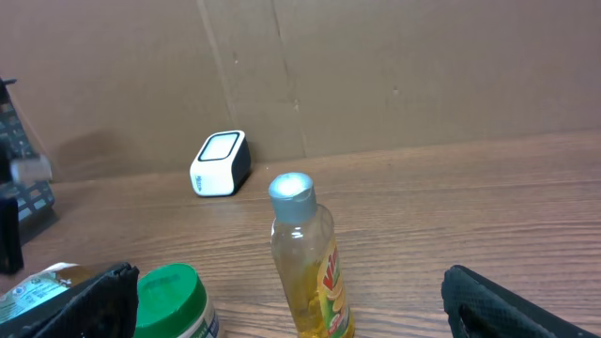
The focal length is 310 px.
The smooth green plastic lid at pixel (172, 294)'s position minus the fingertip position, in camera axes x right, y down, z forward, units of inches: what is it?

(-4.1, 2.8, 6.2)

Describe the bottle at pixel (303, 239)'s position with the gripper's fingertips as the reference point: three values x, y, z in inches, camera axes x right, y down, z forward.

(0.2, 0.6, 4.5)

